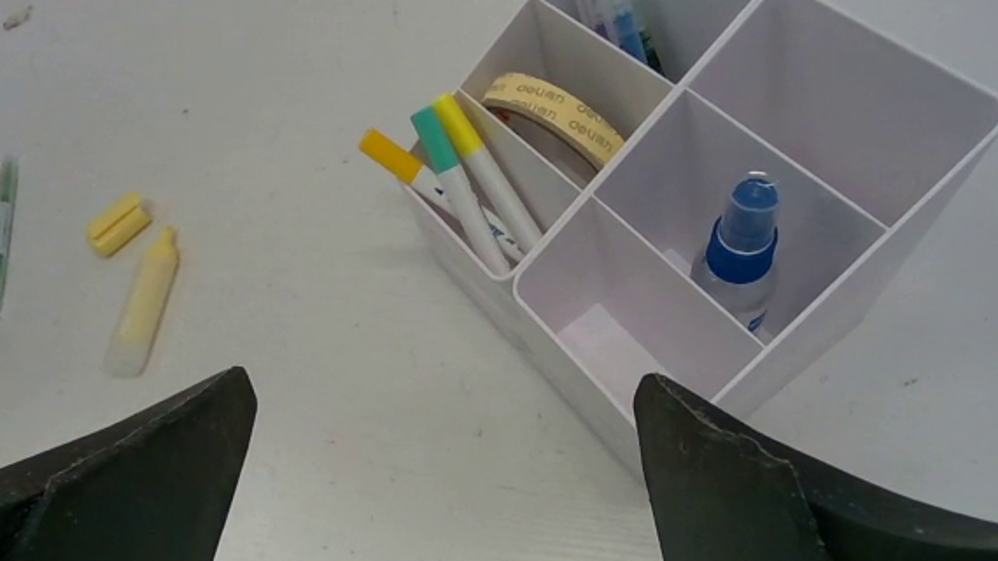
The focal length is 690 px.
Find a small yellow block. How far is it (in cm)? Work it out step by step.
Location: (111, 232)
Edges: (91, 246), (142, 206)
Size in the image = √((142 - 91)² + (246 - 206)²) = 65 px
Actual size ≈ 4.1 cm
Distance from the camera = focal length × actual size / size in the image = 690 × 4.1 / 65 = 43.5 cm
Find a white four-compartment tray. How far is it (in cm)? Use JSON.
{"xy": [780, 85], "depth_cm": 28.5}
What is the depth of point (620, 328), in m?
0.346
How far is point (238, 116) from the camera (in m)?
0.495
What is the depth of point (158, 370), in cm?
39.8
